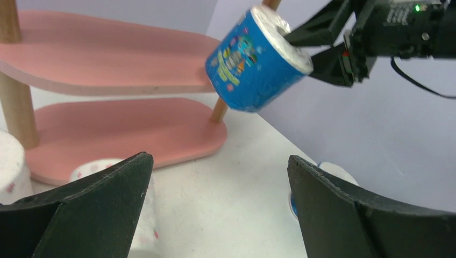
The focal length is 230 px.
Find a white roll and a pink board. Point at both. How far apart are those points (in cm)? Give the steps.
White roll: pixel (16, 189), depth: about 23.8 cm
Pink board: pixel (89, 131), depth: about 40.0 cm
Gap in the image plane: about 6.4 cm
Depth gap = 40.0 - 23.8 = 16.2 cm
Distance = sqrt(gap in the image plane^2 + depth gap^2) = sqrt(6.4^2 + 16.2^2) = 17.4 cm
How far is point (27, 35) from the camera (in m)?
0.259
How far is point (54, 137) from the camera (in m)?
0.366
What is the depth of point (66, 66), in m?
0.249
